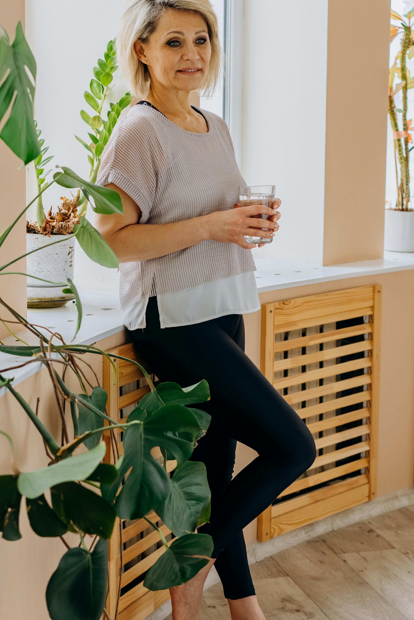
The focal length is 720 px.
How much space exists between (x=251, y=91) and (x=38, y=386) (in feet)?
5.75

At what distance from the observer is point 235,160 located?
65.7 inches

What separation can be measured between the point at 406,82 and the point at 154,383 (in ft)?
5.42

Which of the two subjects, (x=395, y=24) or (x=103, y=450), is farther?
(x=395, y=24)

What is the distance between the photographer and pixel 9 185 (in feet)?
4.64

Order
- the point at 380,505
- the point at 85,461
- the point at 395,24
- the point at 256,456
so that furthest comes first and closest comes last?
the point at 395,24 > the point at 380,505 > the point at 256,456 > the point at 85,461

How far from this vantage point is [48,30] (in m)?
2.04

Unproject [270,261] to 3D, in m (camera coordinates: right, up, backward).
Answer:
(0.23, 0.18, -2.64)

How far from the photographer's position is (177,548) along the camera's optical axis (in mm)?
1256

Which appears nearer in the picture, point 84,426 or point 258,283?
point 84,426

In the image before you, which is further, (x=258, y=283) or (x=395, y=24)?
(x=395, y=24)

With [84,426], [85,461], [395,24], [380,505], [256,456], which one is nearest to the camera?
[85,461]

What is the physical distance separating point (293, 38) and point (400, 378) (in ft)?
4.07

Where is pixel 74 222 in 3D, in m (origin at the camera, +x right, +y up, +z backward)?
(-0.33, 0.22, -1.80)

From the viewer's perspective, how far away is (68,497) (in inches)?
33.1

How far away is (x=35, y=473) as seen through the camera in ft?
2.45

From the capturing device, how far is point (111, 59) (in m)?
1.78

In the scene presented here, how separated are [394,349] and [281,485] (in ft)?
3.43

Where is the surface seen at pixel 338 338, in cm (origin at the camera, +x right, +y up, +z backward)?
(42, -9, -233)

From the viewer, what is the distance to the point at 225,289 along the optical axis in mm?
1590

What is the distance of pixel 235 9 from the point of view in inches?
105

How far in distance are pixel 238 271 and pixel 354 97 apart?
1.18 meters

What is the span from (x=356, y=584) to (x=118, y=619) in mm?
761
